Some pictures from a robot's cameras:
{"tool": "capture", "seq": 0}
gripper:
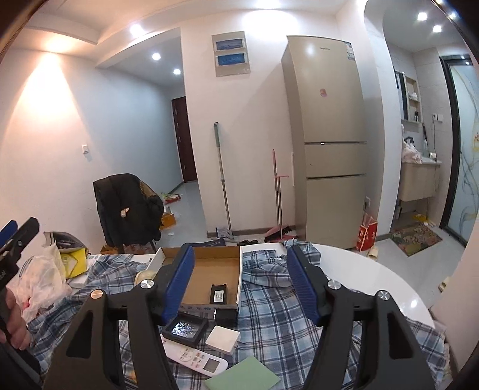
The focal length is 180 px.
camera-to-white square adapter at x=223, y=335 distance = 255 mm.
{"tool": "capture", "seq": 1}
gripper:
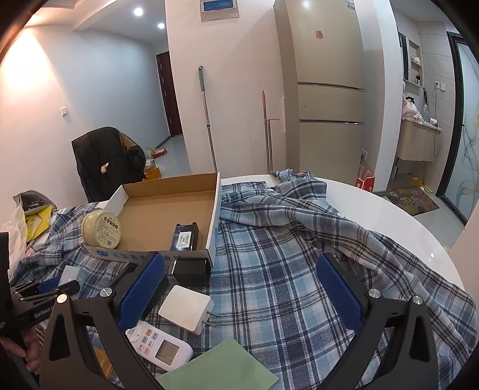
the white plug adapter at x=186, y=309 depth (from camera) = 163 mm.
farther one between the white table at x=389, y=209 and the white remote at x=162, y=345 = The white table.
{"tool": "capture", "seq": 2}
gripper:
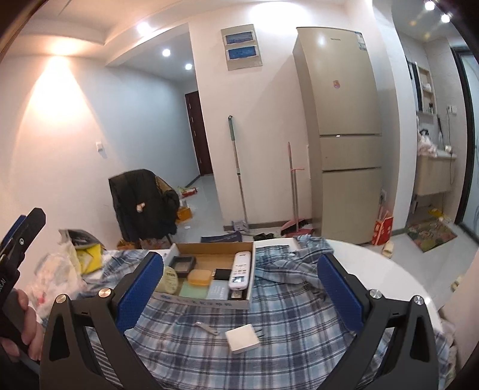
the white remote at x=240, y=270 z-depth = 397 mm.
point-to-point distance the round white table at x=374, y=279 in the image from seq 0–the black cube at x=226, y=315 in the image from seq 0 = 350 mm.
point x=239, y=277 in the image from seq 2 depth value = 371 mm.
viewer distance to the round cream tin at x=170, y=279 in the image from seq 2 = 377 mm.
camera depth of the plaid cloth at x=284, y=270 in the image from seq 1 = 217 mm.
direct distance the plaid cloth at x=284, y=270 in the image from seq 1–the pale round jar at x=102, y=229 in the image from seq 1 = 283 mm.
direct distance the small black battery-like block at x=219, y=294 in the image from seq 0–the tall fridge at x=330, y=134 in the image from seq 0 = 1185 mm.
